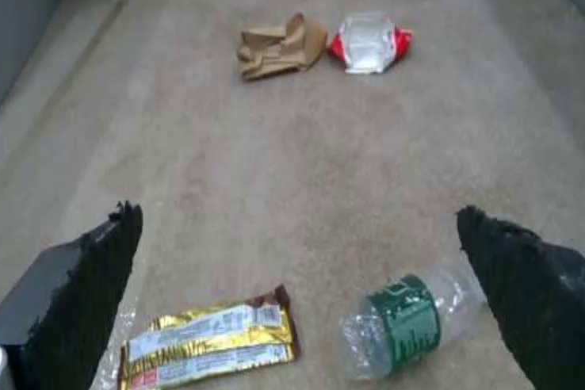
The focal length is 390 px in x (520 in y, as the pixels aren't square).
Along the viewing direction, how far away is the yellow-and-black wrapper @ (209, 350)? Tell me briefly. Estimated at 42.3 cm.
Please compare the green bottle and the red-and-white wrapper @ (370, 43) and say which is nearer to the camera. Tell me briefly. The green bottle.
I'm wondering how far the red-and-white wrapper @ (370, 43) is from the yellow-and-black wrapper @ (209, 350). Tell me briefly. roughly 51.1 cm
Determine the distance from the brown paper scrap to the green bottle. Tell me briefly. Looks like 51.6 cm.
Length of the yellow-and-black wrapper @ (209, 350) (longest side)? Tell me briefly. 20.0 cm, roughly.
